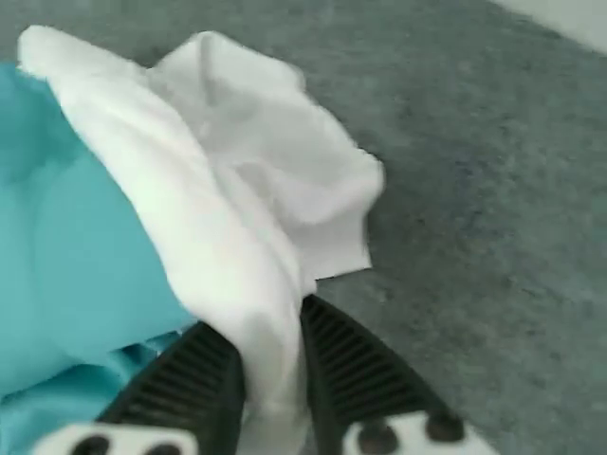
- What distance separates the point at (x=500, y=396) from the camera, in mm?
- It's roughly 262 millimetres from the lens.
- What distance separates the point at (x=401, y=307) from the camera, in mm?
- It's roughly 260 millimetres from the lens.
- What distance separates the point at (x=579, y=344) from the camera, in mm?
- It's roughly 272 millimetres from the lens.
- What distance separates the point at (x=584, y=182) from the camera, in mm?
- It's roughly 284 millimetres from the lens.
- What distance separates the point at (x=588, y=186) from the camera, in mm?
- It's roughly 284 millimetres from the lens.
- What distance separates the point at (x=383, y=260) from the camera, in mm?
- It's roughly 262 millimetres from the lens.
